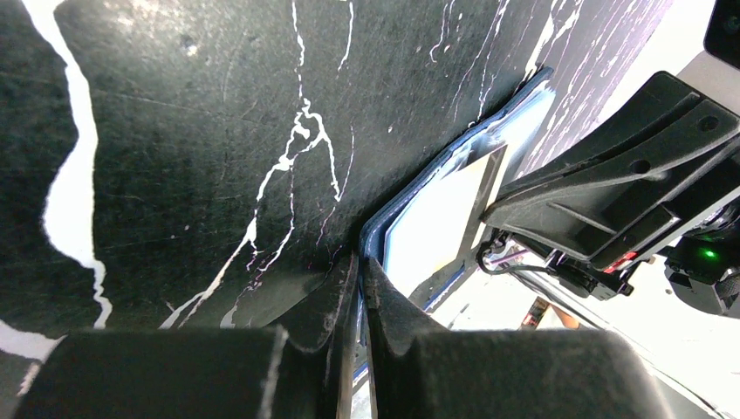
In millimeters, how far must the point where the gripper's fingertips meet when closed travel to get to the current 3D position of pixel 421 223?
34

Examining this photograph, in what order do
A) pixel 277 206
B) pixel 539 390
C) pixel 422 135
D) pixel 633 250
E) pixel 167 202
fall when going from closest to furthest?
pixel 539 390 → pixel 167 202 → pixel 277 206 → pixel 422 135 → pixel 633 250

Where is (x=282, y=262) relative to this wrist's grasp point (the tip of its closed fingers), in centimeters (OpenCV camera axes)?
(-2.2, -0.3, -3.8)

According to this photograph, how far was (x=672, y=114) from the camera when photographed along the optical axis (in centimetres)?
19.4

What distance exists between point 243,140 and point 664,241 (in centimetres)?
24.1

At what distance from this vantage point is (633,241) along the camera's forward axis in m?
0.213

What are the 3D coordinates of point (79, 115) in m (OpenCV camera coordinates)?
(-0.038, -0.013, 0.049)

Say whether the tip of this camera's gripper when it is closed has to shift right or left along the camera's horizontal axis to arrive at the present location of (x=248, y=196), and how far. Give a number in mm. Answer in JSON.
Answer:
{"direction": "left", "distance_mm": 23}

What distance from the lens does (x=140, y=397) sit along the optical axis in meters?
0.030

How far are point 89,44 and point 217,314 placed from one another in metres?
0.074

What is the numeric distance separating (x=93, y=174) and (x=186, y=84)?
0.75 inches

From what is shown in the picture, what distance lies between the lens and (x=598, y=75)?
1.230 ft

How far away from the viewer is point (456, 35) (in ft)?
0.372

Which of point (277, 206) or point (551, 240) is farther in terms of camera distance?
point (551, 240)

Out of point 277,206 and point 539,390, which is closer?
point 539,390

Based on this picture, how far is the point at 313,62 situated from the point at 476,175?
0.124m

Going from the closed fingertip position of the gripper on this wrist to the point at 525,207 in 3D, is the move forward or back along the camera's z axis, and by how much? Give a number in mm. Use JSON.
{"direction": "forward", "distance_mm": 58}

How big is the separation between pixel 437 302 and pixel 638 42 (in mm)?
414

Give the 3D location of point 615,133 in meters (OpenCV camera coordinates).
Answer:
(0.139, -0.044, 0.205)

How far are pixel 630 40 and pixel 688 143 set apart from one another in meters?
0.313

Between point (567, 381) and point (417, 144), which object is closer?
point (567, 381)

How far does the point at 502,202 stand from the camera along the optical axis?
206 millimetres

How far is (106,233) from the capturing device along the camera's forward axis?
0.204 feet

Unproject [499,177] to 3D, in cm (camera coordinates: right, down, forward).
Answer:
(7.5, -2.0, 20.7)

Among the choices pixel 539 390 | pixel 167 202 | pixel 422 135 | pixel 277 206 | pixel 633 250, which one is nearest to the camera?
pixel 539 390

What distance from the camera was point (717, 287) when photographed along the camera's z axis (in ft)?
0.898

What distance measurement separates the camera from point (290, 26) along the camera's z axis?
0.067 meters
